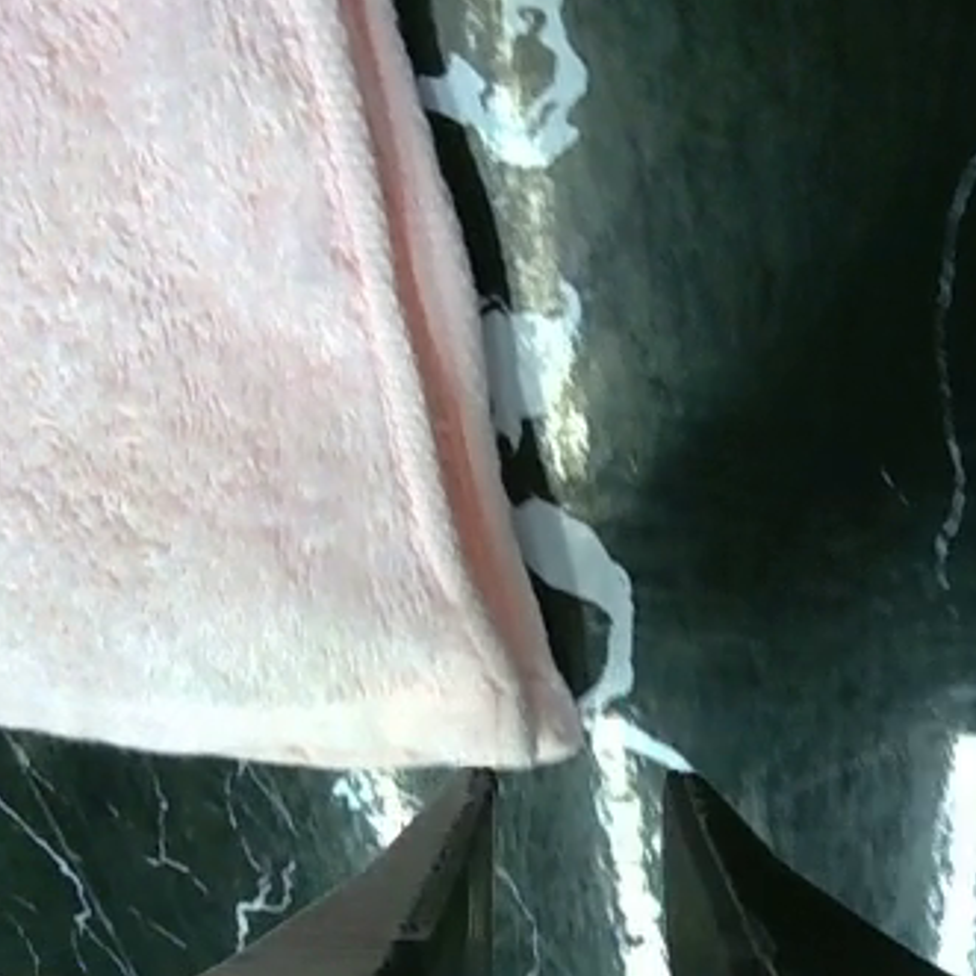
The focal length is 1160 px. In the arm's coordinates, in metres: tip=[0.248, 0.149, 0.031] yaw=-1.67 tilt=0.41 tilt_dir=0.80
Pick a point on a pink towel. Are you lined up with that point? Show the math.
Pink towel: pixel (63, 387)
Spot straight below the gripper: (631, 691)
Offset right in the picture ≈ -0.076 m
Offset up in the picture ≈ 0.043 m
Picture right, in the arm's axes = (cos(yaw), sin(yaw)) = (cos(-1.67), sin(-1.67)) = (-0.099, -0.995)
Picture up, in the arm's axes = (-sin(yaw), cos(yaw)) = (0.995, -0.099)
Move = offset right · picture right + offset up · picture up = -0.076 · (-0.099, -0.995) + 0.043 · (0.995, -0.099) = (0.050, 0.071) m
Goal = tip + move = (0.248, 0.149) + (0.050, 0.071) = (0.298, 0.220) m
Length of the move = √(0.050² + 0.071²) = 0.087 m
Lined up (within 0.02 m)? 0.087 ≥ 0.02, so no
